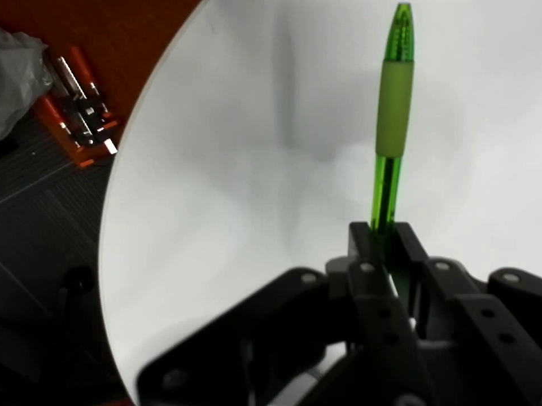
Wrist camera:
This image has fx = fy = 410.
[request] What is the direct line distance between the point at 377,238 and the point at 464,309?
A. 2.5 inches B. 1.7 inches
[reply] A
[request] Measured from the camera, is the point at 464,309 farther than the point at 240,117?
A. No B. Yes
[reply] A
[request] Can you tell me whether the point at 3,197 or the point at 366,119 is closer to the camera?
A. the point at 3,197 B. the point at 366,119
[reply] B
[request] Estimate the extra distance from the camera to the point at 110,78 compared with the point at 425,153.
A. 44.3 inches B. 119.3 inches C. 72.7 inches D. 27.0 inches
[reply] D
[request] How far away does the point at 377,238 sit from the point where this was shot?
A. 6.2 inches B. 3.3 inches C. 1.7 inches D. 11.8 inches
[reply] A
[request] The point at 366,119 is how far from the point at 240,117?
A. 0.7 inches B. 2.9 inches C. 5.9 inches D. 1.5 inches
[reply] B
